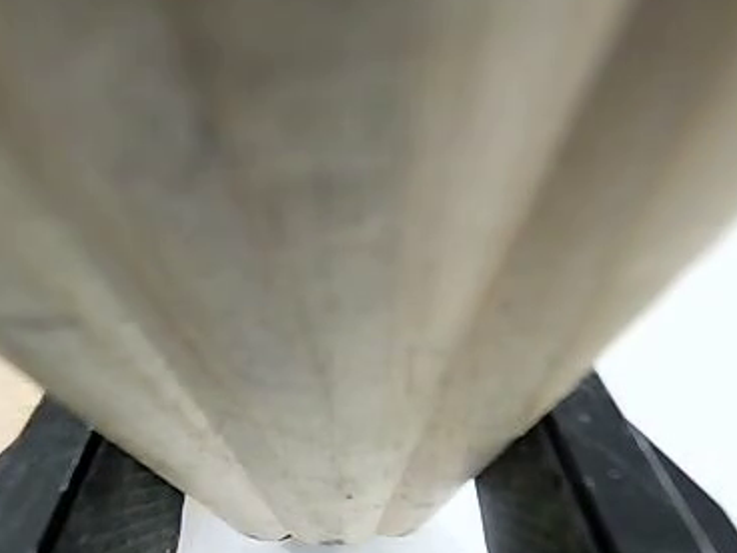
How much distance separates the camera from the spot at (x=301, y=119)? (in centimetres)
3.6 centimetres.
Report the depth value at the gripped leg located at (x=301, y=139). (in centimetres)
Estimated at 3.7 centimetres.
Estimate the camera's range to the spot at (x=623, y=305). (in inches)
2.2 inches.
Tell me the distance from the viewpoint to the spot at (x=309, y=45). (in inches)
Depth: 1.3 inches.
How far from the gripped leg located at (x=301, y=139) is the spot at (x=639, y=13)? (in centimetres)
~2.0 centimetres
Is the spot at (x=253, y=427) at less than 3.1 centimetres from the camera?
No.
